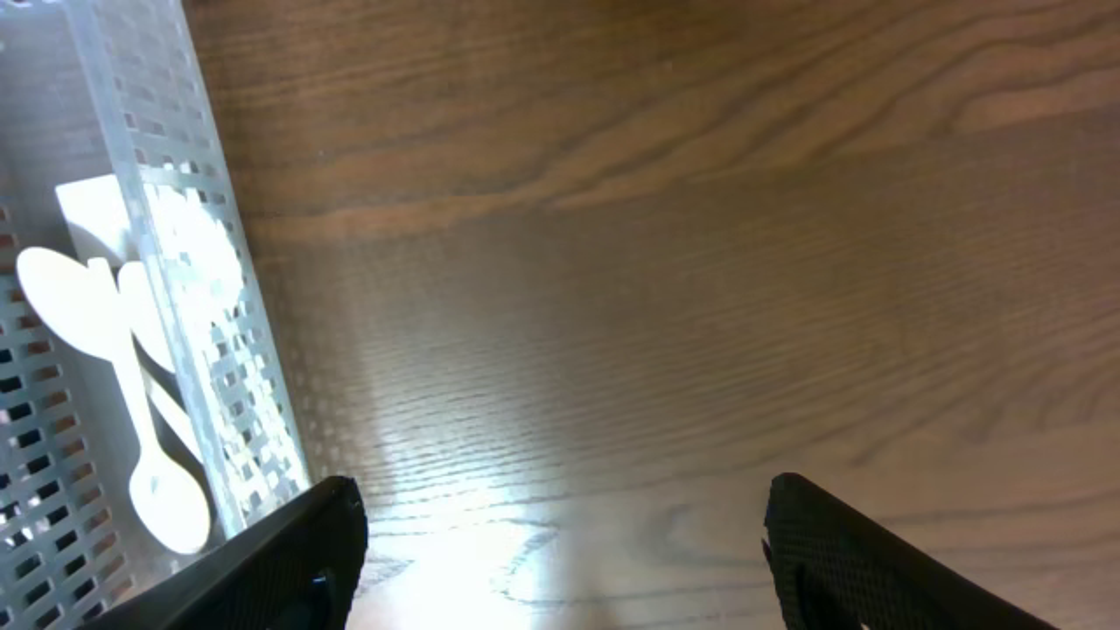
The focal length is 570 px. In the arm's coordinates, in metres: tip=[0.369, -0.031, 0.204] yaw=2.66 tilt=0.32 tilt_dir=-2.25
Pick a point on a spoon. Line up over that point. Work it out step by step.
Spoon: pixel (67, 289)
Spot straight below the gripper: (530, 330)
Gap right in the picture ~ -0.227 m
Gap up in the picture ~ 0.024 m
Picture right, in the arm's axes = (cos(yaw), sin(yaw)) = (cos(2.66), sin(2.66)) = (-0.886, 0.463)
Picture up, in the arm's axes = (-sin(yaw), cos(yaw)) = (-0.463, -0.886)
Move = gap right * picture right + gap up * picture up = -0.227 * (-0.886, 0.463) + 0.024 * (-0.463, -0.886) = (0.190, -0.126) m
Goal = tip + move = (0.369, -0.031) + (0.190, -0.126) = (0.559, -0.157) m
Distance to move = sqrt(0.190**2 + (-0.126)**2) = 0.228 m
Lined up before moving (within 0.02 m)? 0.228 >= 0.02, so no
